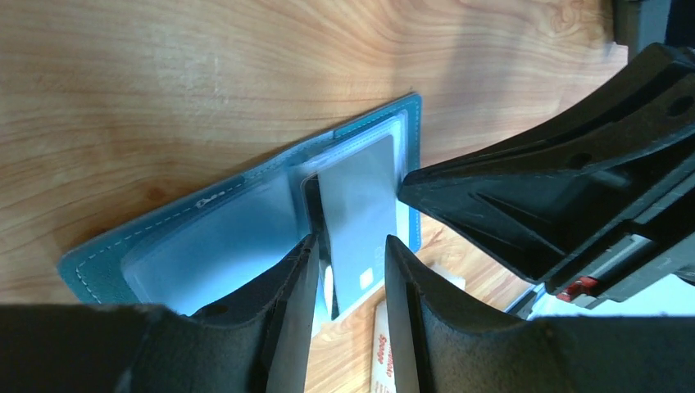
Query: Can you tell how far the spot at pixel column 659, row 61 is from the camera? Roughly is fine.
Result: 0.13 m or so.
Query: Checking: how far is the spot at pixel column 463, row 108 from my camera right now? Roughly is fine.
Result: About 0.21 m.
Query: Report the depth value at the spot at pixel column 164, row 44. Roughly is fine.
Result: Approximately 0.10 m.
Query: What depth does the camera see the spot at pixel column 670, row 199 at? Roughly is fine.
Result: Around 0.12 m.
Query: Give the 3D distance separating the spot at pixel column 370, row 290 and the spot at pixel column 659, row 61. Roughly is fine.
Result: Roughly 0.16 m.
